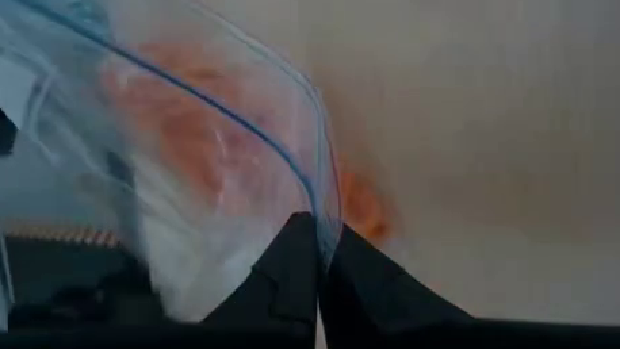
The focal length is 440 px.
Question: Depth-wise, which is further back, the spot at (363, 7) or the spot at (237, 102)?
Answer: the spot at (237, 102)

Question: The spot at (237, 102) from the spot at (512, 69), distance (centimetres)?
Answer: approx. 10.8 cm

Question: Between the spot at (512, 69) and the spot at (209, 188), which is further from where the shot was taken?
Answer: the spot at (209, 188)

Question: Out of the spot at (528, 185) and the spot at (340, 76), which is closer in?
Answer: the spot at (528, 185)

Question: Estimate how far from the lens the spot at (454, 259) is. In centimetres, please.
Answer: approx. 15.8 cm

